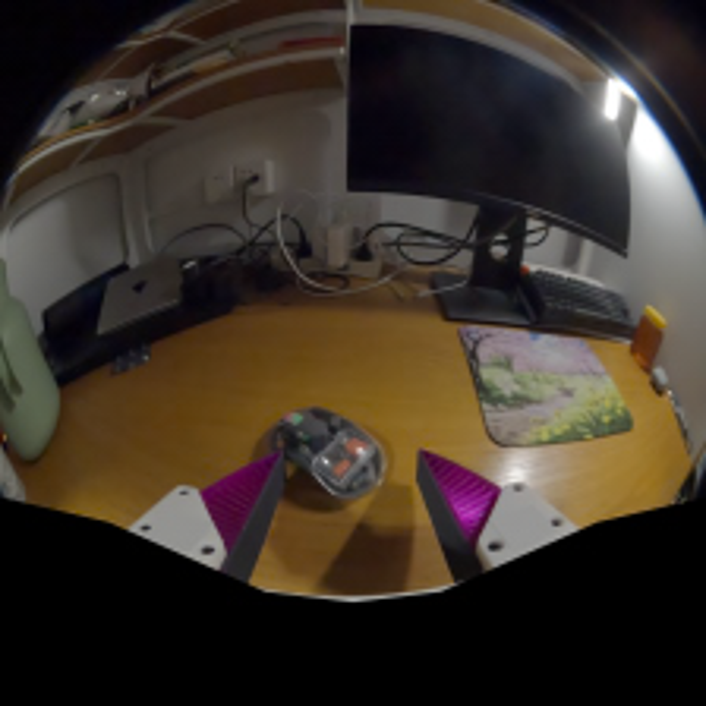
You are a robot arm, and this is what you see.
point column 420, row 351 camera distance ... 34.3 centimetres
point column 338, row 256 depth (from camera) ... 49.3 centimetres
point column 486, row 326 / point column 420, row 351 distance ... 13.7 centimetres
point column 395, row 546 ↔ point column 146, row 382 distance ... 33.5 centimetres
